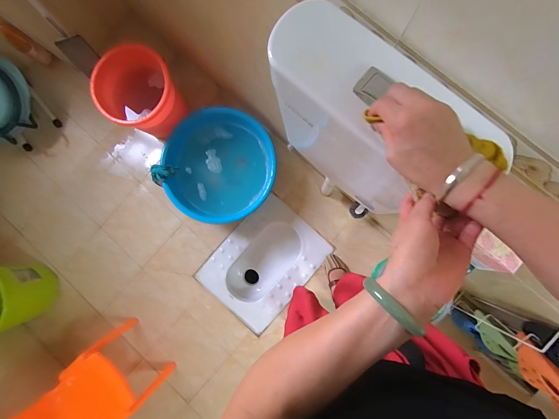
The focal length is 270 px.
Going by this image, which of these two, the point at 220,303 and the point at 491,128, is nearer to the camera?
the point at 491,128

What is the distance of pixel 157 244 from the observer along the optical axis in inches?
53.41

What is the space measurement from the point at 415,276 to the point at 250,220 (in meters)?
1.107

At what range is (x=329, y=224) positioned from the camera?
1.269m

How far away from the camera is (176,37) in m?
1.180

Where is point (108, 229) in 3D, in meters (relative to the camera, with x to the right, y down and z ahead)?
(-0.834, 0.100, 1.333)

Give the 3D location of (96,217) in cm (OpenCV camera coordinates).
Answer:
(-92.7, 4.1, 138.4)

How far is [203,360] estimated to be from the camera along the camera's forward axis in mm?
1279

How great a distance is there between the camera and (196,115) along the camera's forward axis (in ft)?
3.926

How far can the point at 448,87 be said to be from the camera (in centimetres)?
35.1

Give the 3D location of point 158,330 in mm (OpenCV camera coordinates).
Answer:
(-576, 575, 1300)

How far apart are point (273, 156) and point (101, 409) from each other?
1.187m

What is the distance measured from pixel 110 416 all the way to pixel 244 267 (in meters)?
0.776

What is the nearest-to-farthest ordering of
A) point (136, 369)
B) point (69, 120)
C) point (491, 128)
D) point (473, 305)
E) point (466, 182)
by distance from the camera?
point (466, 182)
point (491, 128)
point (473, 305)
point (136, 369)
point (69, 120)

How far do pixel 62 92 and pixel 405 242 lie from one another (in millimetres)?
1819

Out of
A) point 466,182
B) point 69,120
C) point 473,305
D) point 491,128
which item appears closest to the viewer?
point 466,182

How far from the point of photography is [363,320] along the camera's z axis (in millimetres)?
250

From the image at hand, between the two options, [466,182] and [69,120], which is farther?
[69,120]

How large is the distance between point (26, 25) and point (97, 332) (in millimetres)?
1406

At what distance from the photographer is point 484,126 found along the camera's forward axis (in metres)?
0.349

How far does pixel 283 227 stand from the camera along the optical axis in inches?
52.52

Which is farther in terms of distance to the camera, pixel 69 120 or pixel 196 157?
pixel 69 120

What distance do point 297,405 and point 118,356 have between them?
129.4 cm
